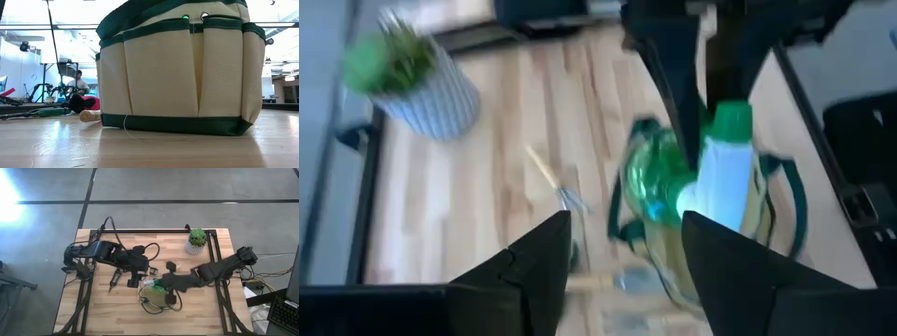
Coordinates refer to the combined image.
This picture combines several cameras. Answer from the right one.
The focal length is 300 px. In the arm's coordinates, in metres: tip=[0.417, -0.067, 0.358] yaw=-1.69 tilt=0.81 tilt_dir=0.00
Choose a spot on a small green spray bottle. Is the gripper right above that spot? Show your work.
Small green spray bottle: at (720, 163)
Where the gripper would land: (641, 292)
Gap right in the picture ≈ 0.042 m
Gap up in the picture ≈ 0.033 m
Picture right, in the arm's axes = (cos(yaw), sin(yaw)) = (cos(-1.69), sin(-1.69)) = (-0.119, -0.993)
Picture up, in the arm's axes = (-sin(yaw), cos(yaw)) = (0.993, -0.119)
Move = gap right × picture right + gap up × picture up = 0.042 × (-0.119, -0.993) + 0.033 × (0.993, -0.119) = (0.028, -0.046) m
Target = tip + move = (0.417, -0.067) + (0.028, -0.046) = (0.445, -0.113) m
Length of the move = √(0.028² + (-0.046)²) = 0.054 m
Lined up (within 0.02 m)? 0.054 ≥ 0.02, so no
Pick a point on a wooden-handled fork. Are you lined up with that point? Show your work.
Wooden-handled fork: at (553, 180)
Where the gripper would land: (641, 292)
Gap right in the picture ≈ -0.129 m
Gap up in the picture ≈ 0.166 m
Picture right, in the arm's axes = (cos(yaw), sin(yaw)) = (cos(-1.69), sin(-1.69)) = (-0.119, -0.993)
Picture up, in the arm's axes = (-sin(yaw), cos(yaw)) = (0.993, -0.119)
Move = gap right × picture right + gap up × picture up = -0.129 × (-0.119, -0.993) + 0.166 × (0.993, -0.119) = (0.180, 0.108) m
Target = tip + move = (0.417, -0.067) + (0.180, 0.108) = (0.597, 0.041) m
Length of the move = √(0.180² + 0.108²) = 0.210 m
Lined up (within 0.02 m)? 0.210 ≥ 0.02, so no
